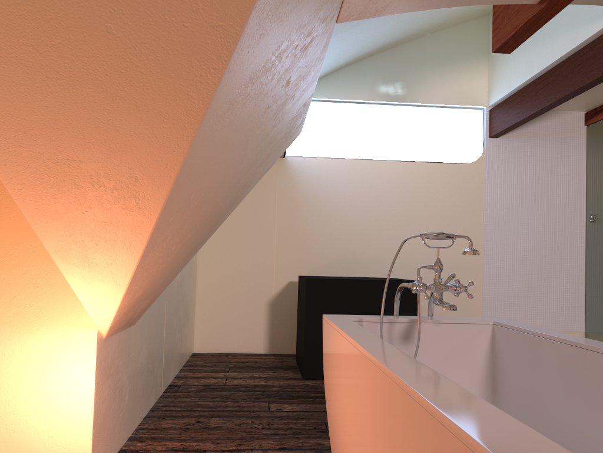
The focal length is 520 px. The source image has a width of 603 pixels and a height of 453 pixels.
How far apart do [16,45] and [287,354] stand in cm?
438

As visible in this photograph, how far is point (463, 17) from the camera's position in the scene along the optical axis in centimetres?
526

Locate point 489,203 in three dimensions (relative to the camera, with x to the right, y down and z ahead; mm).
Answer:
(1888, -438, 5252)

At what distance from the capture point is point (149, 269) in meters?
1.80

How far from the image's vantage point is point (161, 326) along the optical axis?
10.8 feet

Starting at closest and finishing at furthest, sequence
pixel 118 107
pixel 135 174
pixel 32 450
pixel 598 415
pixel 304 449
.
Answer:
pixel 118 107 → pixel 135 174 → pixel 598 415 → pixel 32 450 → pixel 304 449

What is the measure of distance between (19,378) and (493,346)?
1.89m

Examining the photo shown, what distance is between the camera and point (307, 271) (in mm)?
5084

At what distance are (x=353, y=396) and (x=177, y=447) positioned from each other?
51.3 inches

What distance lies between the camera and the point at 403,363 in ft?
3.91

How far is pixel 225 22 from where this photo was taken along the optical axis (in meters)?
0.88

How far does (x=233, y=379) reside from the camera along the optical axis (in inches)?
154

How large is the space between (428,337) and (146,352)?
5.19 feet

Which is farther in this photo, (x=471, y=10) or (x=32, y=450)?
(x=471, y=10)

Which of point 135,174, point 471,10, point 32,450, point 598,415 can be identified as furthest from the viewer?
point 471,10

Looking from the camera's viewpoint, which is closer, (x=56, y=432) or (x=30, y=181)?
(x=30, y=181)

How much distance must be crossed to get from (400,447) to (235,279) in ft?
13.4

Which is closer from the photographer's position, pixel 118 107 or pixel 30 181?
pixel 118 107

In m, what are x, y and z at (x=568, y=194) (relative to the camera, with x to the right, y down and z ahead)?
(2.72, -0.53, 5.32)

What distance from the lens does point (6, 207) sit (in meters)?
1.98

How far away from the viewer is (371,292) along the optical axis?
4000 millimetres

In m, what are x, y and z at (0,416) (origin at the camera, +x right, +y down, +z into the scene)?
(-1.14, 0.64, 1.97)

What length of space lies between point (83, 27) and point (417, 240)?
4571 millimetres
